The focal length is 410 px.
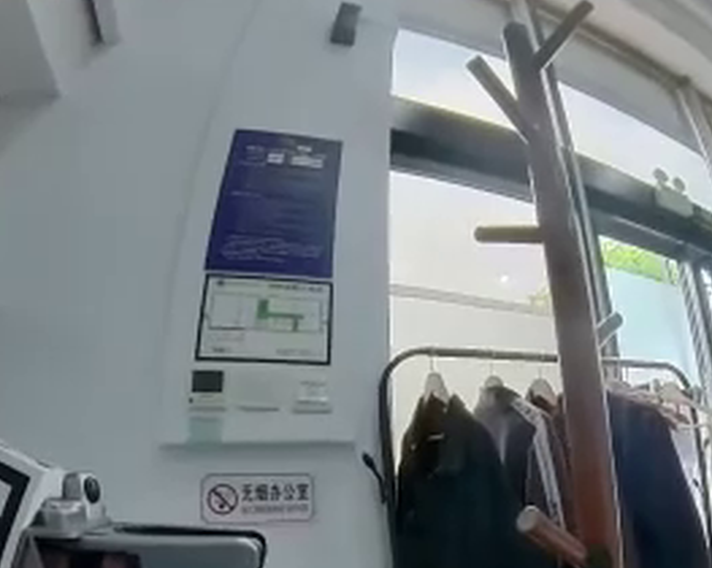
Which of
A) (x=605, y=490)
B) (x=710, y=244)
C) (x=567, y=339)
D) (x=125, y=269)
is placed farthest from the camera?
(x=710, y=244)

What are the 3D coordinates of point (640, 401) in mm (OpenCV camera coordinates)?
(662, 242, 782)

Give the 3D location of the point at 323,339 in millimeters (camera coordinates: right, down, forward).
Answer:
(-76, 124, 968)

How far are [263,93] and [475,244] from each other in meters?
0.918

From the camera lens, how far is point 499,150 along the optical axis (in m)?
1.746

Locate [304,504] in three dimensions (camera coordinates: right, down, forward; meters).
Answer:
(-0.132, 0.455, 0.808)

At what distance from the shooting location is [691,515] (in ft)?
1.815

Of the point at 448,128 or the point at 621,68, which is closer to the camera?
the point at 448,128

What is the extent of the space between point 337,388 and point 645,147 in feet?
9.069

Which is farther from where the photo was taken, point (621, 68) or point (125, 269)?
point (621, 68)

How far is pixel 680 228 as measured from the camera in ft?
6.203

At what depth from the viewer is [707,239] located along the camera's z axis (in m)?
1.910

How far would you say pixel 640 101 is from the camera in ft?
9.178

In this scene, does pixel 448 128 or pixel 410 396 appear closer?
pixel 410 396

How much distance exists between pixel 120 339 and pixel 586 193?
1897mm

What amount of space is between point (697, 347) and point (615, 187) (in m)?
0.930

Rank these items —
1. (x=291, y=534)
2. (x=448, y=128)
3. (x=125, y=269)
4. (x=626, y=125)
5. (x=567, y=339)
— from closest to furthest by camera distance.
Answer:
(x=567, y=339) → (x=291, y=534) → (x=125, y=269) → (x=448, y=128) → (x=626, y=125)

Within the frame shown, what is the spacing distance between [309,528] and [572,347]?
74.0 cm

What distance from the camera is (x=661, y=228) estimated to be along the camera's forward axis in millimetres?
1875

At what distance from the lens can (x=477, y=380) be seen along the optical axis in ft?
3.205

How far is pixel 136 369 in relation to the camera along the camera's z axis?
0.904m

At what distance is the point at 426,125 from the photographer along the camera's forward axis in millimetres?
1715

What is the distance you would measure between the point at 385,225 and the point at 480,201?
30.97 inches
